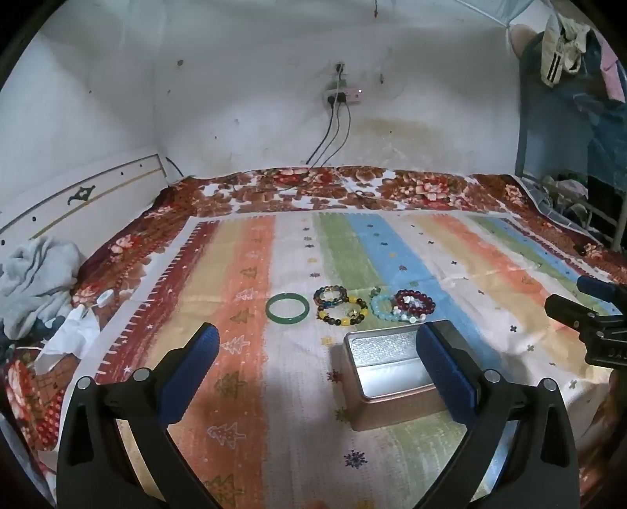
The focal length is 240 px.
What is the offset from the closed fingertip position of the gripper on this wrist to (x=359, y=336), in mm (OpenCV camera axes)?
(48, 54, 134)

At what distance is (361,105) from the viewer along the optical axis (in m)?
1.001

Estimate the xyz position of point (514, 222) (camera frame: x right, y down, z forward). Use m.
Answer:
(0.910, -0.168, 0.832)

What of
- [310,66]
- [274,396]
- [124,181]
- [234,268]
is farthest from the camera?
[310,66]

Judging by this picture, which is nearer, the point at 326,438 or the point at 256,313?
the point at 326,438

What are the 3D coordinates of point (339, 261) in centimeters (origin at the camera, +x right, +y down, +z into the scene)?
(4.8, 0.7, 53.4)

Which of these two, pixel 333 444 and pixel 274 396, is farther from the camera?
pixel 274 396

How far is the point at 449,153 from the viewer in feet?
3.628

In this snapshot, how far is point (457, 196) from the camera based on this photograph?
98.8 centimetres

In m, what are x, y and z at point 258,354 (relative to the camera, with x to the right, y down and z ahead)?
(-0.080, 0.131, 0.303)

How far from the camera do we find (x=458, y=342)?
0.249 meters

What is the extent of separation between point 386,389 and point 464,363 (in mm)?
226

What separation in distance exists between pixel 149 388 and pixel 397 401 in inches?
8.06

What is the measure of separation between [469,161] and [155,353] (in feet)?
5.162

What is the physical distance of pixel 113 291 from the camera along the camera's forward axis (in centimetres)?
39.0

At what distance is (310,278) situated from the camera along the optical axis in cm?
47.9

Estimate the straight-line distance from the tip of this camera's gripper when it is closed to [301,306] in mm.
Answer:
279

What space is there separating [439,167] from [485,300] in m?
1.012

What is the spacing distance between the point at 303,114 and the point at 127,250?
963mm

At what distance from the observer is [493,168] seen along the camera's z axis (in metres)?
1.131

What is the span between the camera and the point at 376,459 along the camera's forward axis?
0.571 feet

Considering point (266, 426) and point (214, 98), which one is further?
point (214, 98)

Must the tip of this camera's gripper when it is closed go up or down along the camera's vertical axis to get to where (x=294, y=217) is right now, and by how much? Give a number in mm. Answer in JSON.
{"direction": "up", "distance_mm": 165}

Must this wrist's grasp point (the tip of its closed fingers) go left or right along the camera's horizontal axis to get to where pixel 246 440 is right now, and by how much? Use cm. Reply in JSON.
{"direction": "left", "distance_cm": 7.5}

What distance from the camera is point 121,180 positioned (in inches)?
28.79

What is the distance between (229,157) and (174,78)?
24.29 inches

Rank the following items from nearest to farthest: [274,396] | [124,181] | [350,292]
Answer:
[274,396]
[350,292]
[124,181]
